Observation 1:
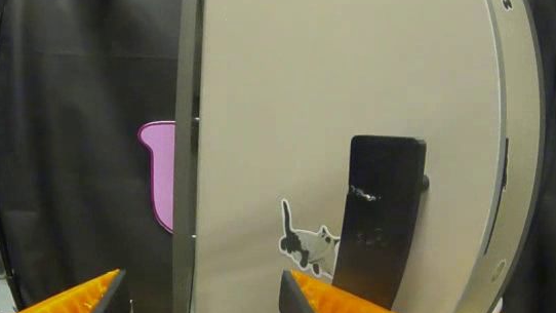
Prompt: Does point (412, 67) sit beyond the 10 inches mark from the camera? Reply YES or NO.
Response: NO

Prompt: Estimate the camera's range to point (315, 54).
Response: approx. 7.4 inches

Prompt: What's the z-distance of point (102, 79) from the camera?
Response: approx. 21.9 inches

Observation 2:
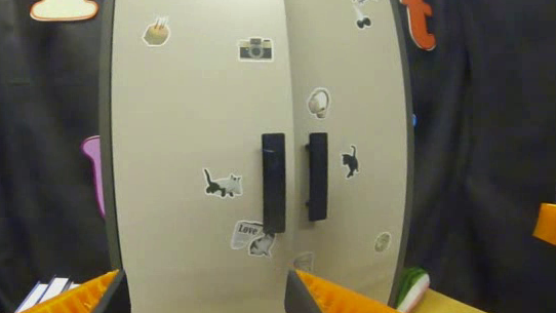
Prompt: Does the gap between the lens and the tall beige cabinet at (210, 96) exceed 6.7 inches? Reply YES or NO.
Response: YES

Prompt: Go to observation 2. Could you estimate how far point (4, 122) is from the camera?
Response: approx. 22.2 inches

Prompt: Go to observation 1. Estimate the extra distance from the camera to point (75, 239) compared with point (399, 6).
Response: approx. 17.2 inches

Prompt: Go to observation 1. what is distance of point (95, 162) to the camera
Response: approx. 22.7 inches

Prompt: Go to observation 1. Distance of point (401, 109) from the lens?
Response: approx. 5.8 inches

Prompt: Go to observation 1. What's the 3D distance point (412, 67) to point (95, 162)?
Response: approx. 24.0 inches

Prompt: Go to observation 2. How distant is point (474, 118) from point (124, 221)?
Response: approx. 45.4 inches

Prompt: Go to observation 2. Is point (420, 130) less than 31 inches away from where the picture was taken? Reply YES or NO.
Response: NO

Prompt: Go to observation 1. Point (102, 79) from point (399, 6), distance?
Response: approx. 23.1 inches

